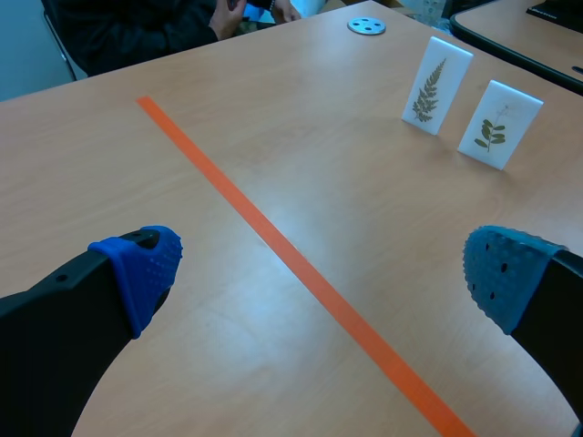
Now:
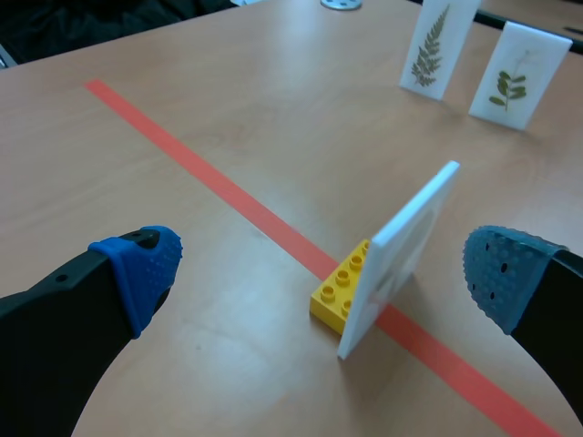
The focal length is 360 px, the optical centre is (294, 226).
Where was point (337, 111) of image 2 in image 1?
[342, 140]
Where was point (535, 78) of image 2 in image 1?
[512, 129]
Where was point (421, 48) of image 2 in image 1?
[421, 90]
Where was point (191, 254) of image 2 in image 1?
[210, 254]
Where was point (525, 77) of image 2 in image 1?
[504, 127]
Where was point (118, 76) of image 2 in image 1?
[164, 93]
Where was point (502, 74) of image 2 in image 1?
[485, 121]
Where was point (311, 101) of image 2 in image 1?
[321, 128]
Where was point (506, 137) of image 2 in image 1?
[486, 175]
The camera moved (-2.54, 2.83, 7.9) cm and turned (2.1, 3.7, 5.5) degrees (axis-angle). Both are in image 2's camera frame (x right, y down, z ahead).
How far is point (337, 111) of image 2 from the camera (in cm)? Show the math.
Same point in image 1: (342, 140)
Lens distortion: small
Without the rotation = (342, 140) rotated by (-2.1, -3.7, -5.5) degrees = (311, 151)
Parallax in y = 151 - 111 = 40 px
Pixels from centre = 151 - 226 = -75 px
Depth = (focal length * move down - pixels from centre * move ahead) / parallax = (360 * 2.83 - (-75) * 7.9) / 40 = (1018.8 - (-592.5)) / 40 = 1611.3 / 40 = 40.3 cm
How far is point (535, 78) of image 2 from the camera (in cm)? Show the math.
Same point in image 1: (512, 129)
Lens distortion: small
Without the rotation = (512, 129) rotated by (-2.1, -3.7, -5.5) degrees = (470, 128)
Parallax in x = 470 - 535 = -65 px
Pixels from centre = 470 - 294 = 176 px
Depth = (focal length * move right - pixels from centre * move ahead) / parallax = (360 * (-2.54) - 176 * 7.9) / (-65) = (-914.4 - 1390.4) / (-65) = -2304.8 / (-65) = 35.5 cm
